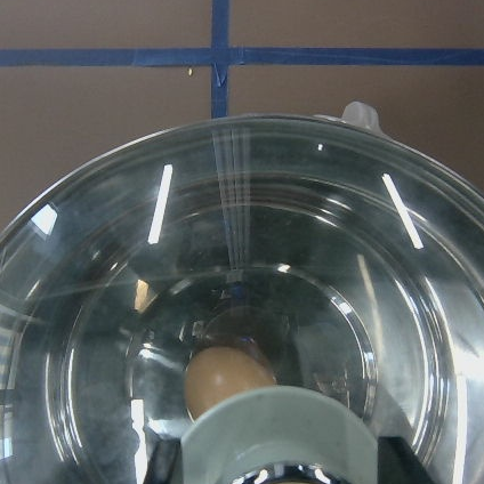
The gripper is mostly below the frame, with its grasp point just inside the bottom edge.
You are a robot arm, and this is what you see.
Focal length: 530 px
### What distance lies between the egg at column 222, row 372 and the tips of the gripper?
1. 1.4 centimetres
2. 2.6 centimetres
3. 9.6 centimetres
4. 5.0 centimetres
3

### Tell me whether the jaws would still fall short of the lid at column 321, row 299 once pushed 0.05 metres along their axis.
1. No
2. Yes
2

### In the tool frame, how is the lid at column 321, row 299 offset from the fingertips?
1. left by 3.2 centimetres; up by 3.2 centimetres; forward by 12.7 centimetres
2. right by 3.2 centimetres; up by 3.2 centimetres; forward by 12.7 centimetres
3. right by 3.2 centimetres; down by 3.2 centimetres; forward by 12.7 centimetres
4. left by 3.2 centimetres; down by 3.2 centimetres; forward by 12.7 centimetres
2

